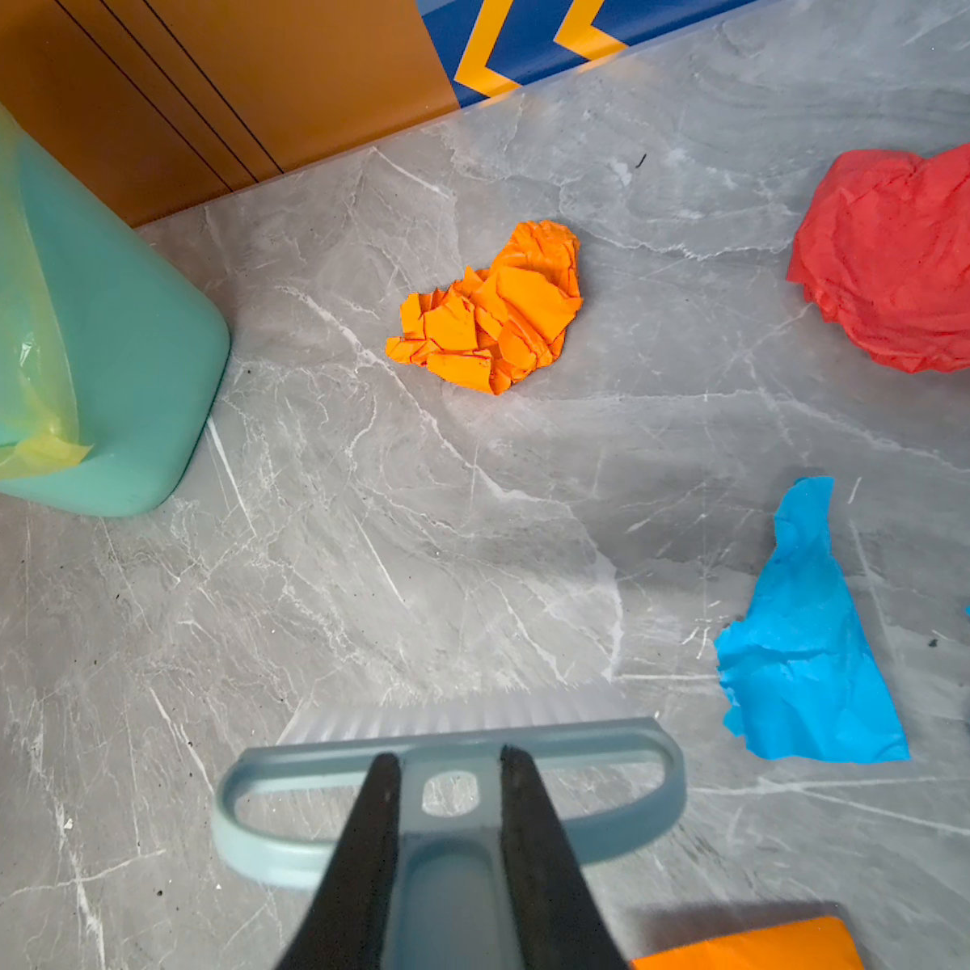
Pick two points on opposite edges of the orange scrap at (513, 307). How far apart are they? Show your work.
Real size ≈ 10.0 cm
Edge pixels: (423, 366), (575, 267)
Size in the image = √((575 - 423)² + (366 - 267)²) = 181 px
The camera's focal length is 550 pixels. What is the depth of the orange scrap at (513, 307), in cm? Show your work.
Distance = focal length × real size / size in the image = 550 × 10.0 / 181 = 30.4 cm
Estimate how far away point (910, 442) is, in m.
0.220
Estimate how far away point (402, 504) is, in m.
0.319
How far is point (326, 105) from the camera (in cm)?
48.4
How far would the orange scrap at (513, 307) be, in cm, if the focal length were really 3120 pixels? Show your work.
Distance = focal length × real size / size in the image = 3120 × 10.0 / 181 = 172.4 cm
